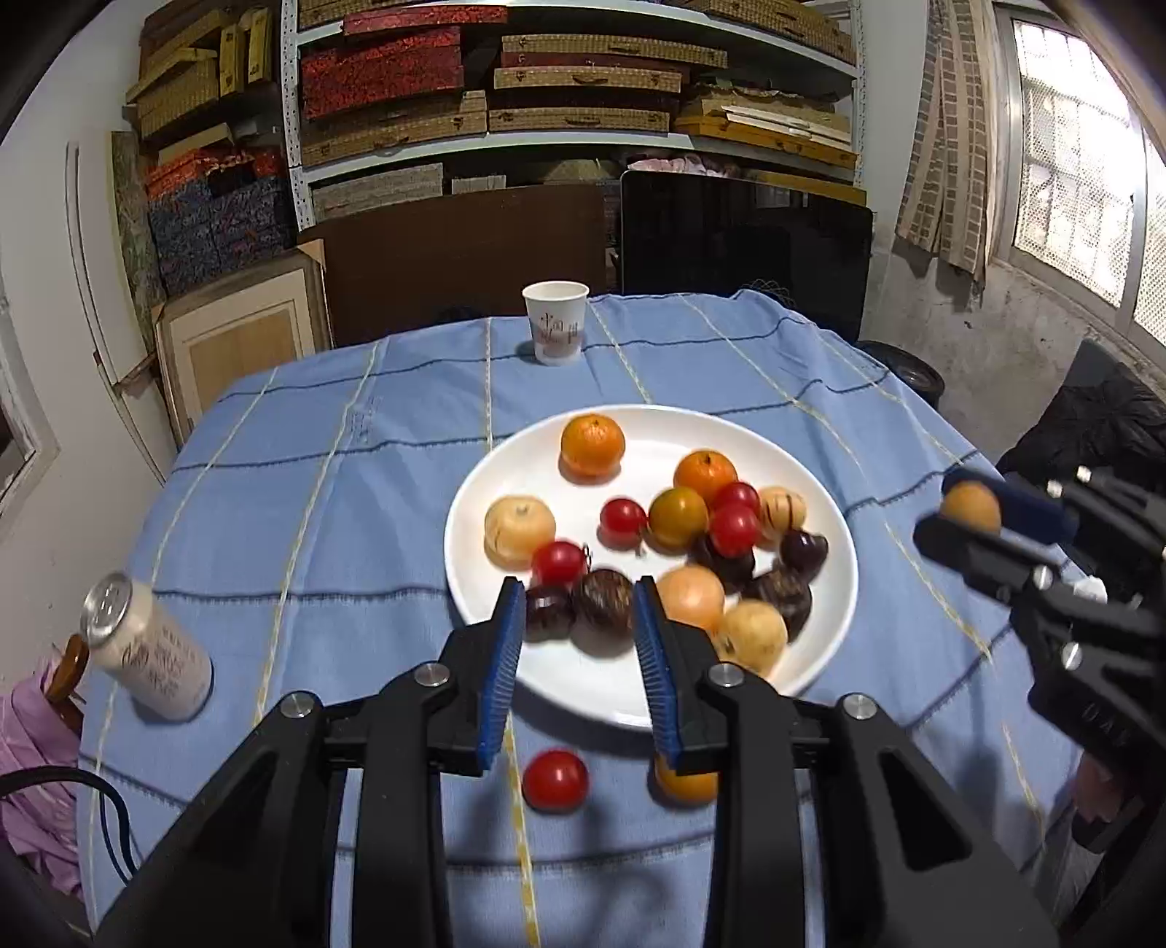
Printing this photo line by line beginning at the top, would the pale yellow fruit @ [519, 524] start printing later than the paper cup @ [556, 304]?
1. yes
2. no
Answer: 1
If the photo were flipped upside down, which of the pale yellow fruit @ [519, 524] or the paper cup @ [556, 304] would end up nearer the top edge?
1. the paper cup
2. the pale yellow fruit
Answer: 2
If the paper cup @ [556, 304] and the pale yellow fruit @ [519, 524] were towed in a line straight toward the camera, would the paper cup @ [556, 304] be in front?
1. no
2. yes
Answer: 1
